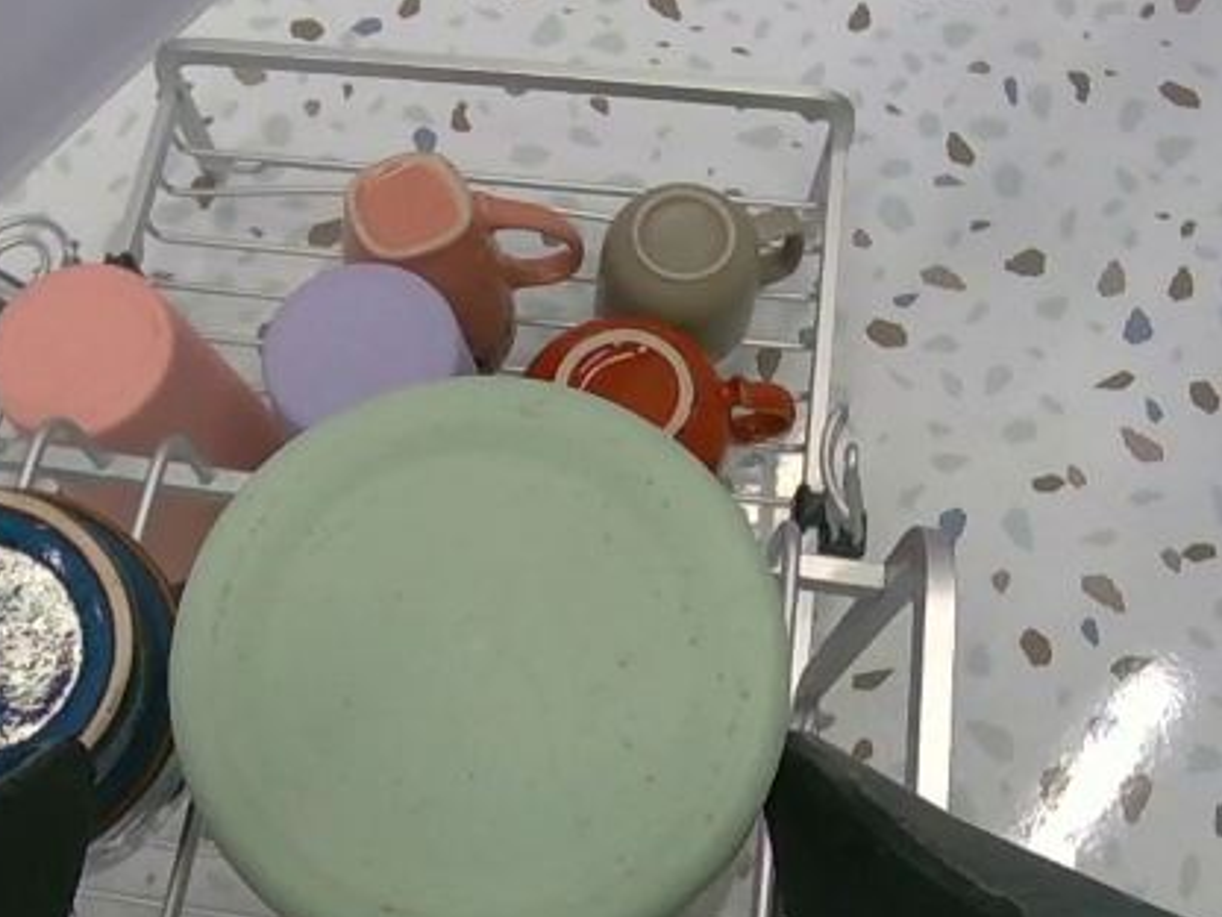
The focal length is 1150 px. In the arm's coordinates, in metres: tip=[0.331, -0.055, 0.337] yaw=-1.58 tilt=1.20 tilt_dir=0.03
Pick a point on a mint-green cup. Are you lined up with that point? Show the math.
Mint-green cup: at (474, 677)
Spot straight below the gripper: (428, 754)
Gap right in the picture ≈ 0.009 m
Gap up in the picture ≈ 0.001 m
Picture right, in the arm's axes = (cos(yaw), sin(yaw)) = (cos(-1.58), sin(-1.58)) = (-0.009, -1.000)
Picture up, in the arm's axes = (-sin(yaw), cos(yaw)) = (1.000, -0.009)
Move = gap right × picture right + gap up × picture up = 0.009 × (-0.009, -1.000) + 0.001 × (1.000, -0.009) = (0.001, -0.009) m
Target = tip + move = (0.331, -0.055) + (0.001, -0.009) = (0.332, -0.064) m
Distance to move = √(0.001² + (-0.009)²) = 0.009 m
Lined up (within 0.02 m)? 0.009 < 0.02, so yes
